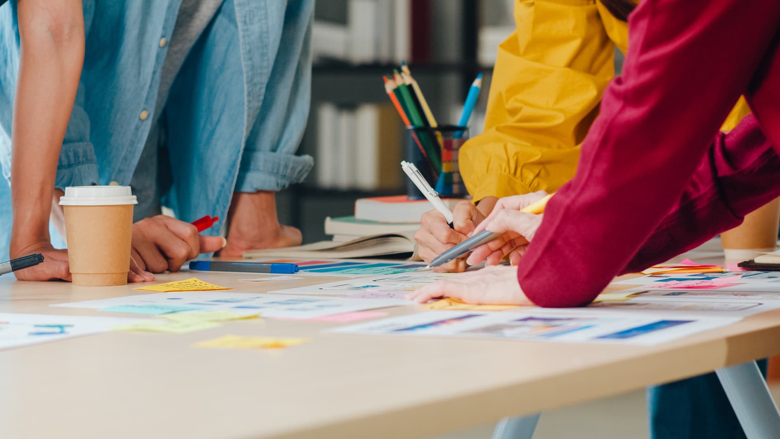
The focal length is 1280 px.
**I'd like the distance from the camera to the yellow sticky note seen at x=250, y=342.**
That's 100.0 cm.

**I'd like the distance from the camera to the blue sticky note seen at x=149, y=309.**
That's 119.2 cm.

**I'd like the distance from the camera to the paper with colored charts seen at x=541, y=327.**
That's 103.3 cm.

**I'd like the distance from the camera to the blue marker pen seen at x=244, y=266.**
That's 159.3 cm.

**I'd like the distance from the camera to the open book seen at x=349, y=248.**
That's 179.3 cm.

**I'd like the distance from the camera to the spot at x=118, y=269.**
That's 144.6 cm.

